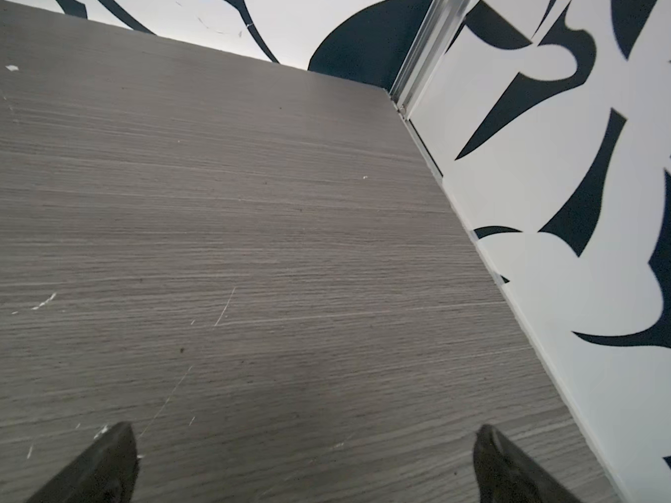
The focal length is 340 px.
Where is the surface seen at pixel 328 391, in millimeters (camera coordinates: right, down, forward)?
(-5, 76, 195)

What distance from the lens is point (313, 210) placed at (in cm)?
28.6

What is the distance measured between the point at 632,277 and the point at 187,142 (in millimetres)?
384

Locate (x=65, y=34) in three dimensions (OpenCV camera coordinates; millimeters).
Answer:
(-274, -205, 325)

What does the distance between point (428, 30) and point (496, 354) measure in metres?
0.400

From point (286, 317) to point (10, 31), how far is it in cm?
36.8

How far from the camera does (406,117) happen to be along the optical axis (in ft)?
1.660

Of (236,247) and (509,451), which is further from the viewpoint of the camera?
(236,247)

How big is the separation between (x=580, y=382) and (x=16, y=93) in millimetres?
527

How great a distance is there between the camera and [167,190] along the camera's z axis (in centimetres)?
24.1

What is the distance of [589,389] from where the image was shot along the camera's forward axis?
1.014 feet

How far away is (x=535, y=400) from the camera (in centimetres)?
25.2

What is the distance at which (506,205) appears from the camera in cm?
38.1

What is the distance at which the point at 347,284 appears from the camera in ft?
0.822

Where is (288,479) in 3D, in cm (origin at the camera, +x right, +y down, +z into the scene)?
(-2.3, 10.3, 16.3)

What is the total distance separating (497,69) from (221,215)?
0.343 meters

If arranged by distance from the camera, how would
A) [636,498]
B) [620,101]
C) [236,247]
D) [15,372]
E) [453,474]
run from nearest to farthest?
[15,372], [453,474], [236,247], [636,498], [620,101]

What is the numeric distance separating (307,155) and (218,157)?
0.292 ft

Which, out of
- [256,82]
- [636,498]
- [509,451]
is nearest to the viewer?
[509,451]

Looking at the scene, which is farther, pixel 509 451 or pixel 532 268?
pixel 532 268

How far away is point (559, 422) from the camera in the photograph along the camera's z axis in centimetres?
24.8

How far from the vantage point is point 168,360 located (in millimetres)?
175

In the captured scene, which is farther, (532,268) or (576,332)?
(532,268)
